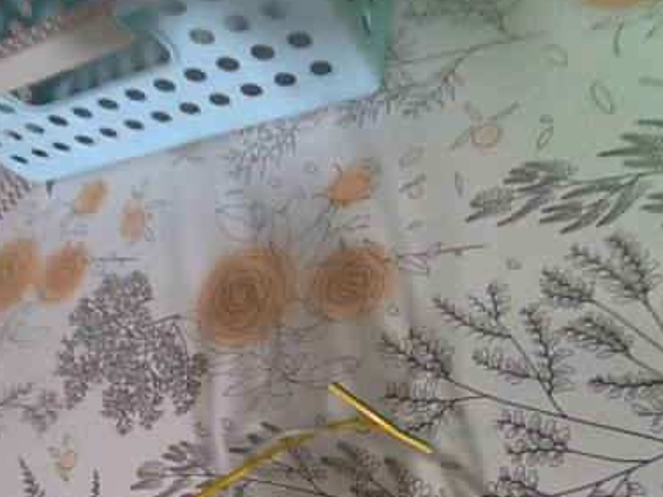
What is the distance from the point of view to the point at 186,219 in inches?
10.94

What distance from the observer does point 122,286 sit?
27.7 centimetres

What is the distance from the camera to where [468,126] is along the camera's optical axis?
0.769 ft

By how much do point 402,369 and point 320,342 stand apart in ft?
0.100

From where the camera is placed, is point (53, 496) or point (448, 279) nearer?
point (448, 279)

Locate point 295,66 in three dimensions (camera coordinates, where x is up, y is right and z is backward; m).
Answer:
(0.064, -0.013, -0.246)

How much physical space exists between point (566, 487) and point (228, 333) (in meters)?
0.121

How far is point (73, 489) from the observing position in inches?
9.39

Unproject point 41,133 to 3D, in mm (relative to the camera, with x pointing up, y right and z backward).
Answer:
(50, -126, -294)

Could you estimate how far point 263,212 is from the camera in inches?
10.23

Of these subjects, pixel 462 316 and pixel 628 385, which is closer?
pixel 628 385

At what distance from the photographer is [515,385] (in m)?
0.186

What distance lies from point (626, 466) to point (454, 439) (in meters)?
0.042

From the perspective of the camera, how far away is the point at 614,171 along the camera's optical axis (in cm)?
20.3

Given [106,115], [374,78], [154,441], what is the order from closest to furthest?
[154,441]
[374,78]
[106,115]

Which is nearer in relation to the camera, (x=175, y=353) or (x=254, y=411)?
(x=254, y=411)

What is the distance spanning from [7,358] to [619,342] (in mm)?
245

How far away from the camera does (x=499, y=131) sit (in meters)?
0.228

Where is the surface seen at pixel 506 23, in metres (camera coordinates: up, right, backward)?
(0.077, 0.060, -0.248)

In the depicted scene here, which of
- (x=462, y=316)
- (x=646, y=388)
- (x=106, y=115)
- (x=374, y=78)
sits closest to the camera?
(x=646, y=388)

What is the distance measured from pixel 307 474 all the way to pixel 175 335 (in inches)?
3.16

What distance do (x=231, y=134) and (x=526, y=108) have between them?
120 mm

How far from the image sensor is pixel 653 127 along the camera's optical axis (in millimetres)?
204
